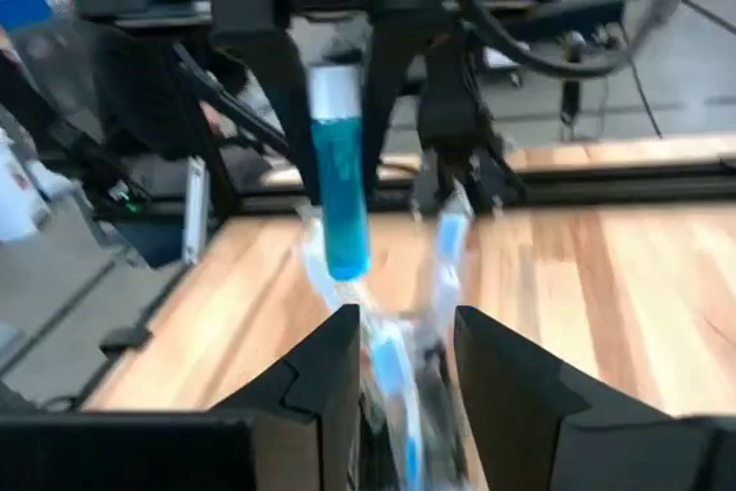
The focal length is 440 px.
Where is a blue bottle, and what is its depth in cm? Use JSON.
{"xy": [333, 79], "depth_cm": 17.2}
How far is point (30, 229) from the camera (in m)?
2.676
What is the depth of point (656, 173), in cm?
56.4
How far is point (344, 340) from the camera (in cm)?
8.3
